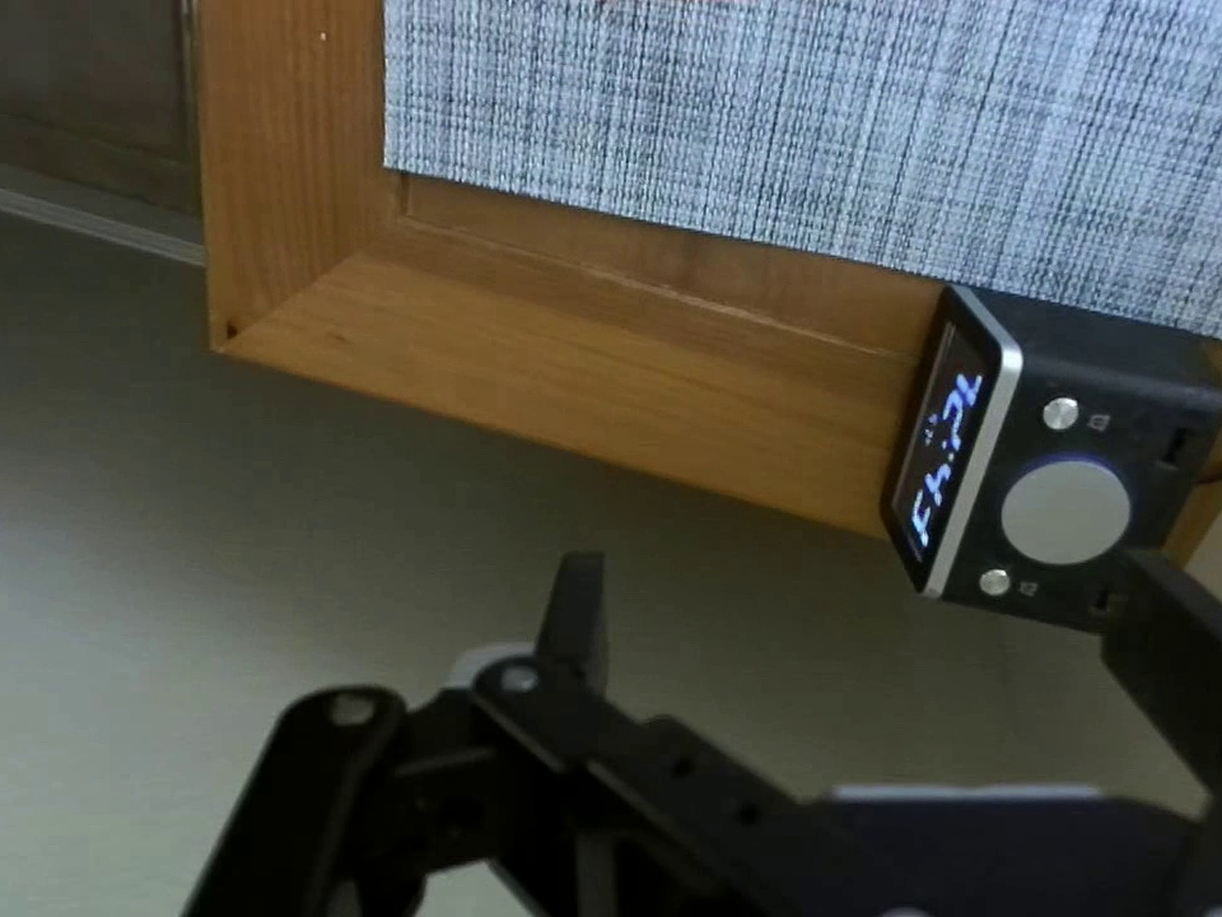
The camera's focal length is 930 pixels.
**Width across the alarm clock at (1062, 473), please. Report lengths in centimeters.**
9.6 centimeters

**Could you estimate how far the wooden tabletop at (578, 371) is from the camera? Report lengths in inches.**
14.8 inches

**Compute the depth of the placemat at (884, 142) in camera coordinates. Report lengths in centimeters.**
31.2 centimeters

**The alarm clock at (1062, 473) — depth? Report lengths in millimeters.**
288 millimeters

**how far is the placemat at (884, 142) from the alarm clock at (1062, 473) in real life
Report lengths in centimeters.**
12.3 centimeters

